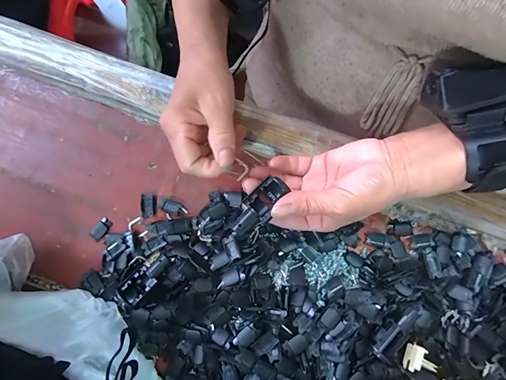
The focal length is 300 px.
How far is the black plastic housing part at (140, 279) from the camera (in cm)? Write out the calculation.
Opposite edges: (165, 255), (123, 299)
True size ≈ 5.7 cm
Size in the image = sqrt((165 - 123)^2 + (299 - 255)^2) = 61 px
Depth = focal length * true size / size in the image = 300 * 5.7 / 61 = 28.0 cm
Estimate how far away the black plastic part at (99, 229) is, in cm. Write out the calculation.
Opposite edges: (109, 220), (93, 238)
True size ≈ 2.5 cm
Size in the image = sqrt((109 - 93)^2 + (238 - 220)^2) = 24 px
Depth = focal length * true size / size in the image = 300 * 2.5 / 24 = 31.2 cm
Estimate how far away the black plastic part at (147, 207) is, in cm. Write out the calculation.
Opposite edges: (148, 193), (148, 217)
True size ≈ 2.5 cm
Size in the image = 217 - 193 = 24 px
Depth = focal length * true size / size in the image = 300 * 2.5 / 24 = 31.2 cm
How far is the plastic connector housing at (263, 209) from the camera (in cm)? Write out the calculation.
Opposite edges: (284, 182), (233, 233)
True size ≈ 5.7 cm
Size in the image = sqrt((284 - 233)^2 + (233 - 182)^2) = 72 px
Depth = focal length * true size / size in the image = 300 * 5.7 / 72 = 23.8 cm
